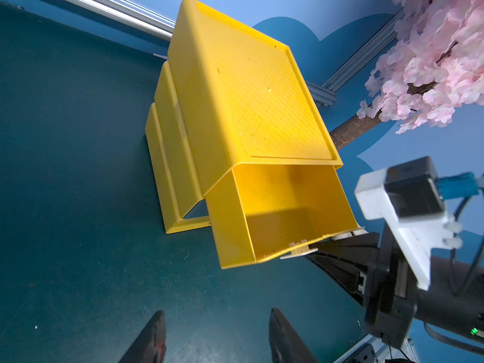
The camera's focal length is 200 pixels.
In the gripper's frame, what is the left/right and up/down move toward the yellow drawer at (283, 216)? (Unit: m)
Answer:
0.09 meters to the right; 0.07 meters down
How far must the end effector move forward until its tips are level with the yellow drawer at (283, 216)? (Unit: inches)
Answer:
7 inches
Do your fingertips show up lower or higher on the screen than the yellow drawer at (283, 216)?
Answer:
lower
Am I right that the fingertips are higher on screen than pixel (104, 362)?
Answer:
yes
